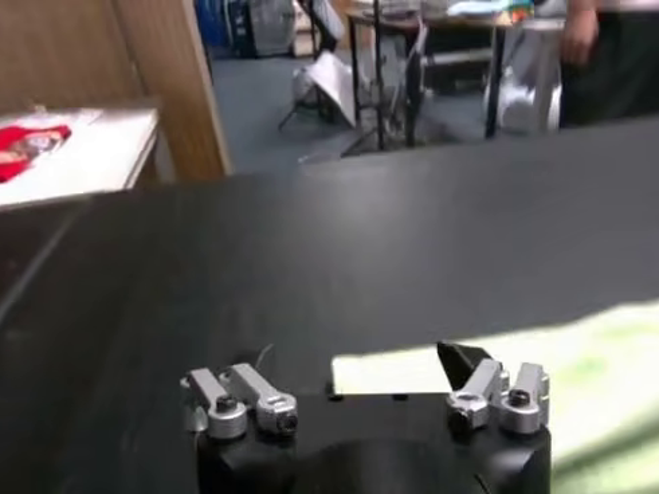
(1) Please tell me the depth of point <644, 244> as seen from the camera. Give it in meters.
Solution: It's about 0.401 meters away.
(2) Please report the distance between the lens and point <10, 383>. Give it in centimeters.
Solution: 32.4 centimeters.
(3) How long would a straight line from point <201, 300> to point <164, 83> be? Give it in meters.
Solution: It's about 0.904 meters.
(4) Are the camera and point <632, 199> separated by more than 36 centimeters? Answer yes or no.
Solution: Yes
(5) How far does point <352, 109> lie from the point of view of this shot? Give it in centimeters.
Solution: 324.5 centimeters or so.
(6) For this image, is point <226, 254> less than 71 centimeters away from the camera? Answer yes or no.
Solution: Yes
